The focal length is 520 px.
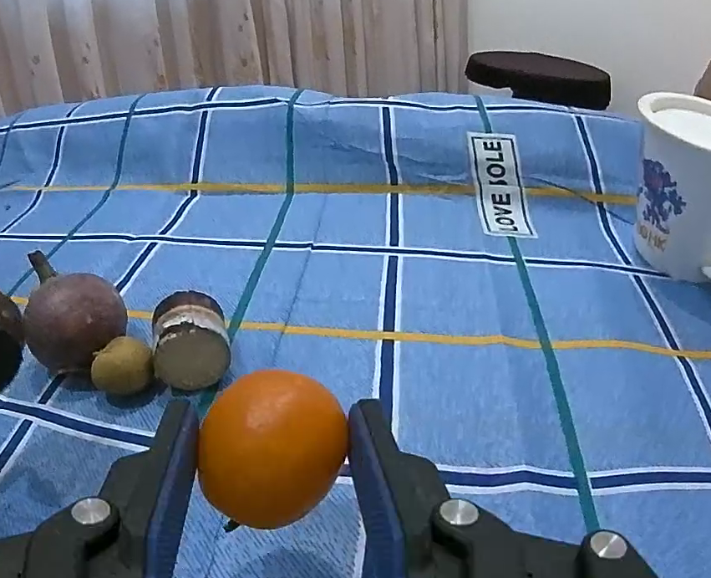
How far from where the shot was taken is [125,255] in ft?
1.010

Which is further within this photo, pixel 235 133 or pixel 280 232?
pixel 235 133

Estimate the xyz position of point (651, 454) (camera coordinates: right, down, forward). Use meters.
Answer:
(0.123, 0.066, 0.176)

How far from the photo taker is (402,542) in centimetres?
7.5

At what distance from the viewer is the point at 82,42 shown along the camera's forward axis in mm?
1019

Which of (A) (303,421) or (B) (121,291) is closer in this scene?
(A) (303,421)

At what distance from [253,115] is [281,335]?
22.6 cm

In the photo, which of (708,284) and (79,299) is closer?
(79,299)

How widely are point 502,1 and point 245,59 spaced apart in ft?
4.890

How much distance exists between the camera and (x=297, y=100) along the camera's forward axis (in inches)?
15.78

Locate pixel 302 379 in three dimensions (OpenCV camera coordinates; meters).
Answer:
(-0.012, 0.021, 0.119)

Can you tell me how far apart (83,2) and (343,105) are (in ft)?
3.389

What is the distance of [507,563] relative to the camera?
0.221 ft

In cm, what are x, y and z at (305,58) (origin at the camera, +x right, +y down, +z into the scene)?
(-14.6, -76.0, 157.5)

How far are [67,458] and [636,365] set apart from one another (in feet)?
0.847

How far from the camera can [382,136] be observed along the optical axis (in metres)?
0.372

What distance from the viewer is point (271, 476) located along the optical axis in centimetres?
10.4

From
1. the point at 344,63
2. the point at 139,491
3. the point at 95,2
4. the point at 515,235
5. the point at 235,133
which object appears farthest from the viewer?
the point at 344,63

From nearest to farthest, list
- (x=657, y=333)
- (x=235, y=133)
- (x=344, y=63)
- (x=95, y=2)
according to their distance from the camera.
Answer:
(x=657, y=333) < (x=235, y=133) < (x=95, y=2) < (x=344, y=63)

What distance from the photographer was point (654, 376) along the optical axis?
21.4cm

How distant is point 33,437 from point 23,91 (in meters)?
1.105

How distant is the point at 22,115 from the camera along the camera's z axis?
0.443m

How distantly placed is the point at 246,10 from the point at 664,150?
1330 mm
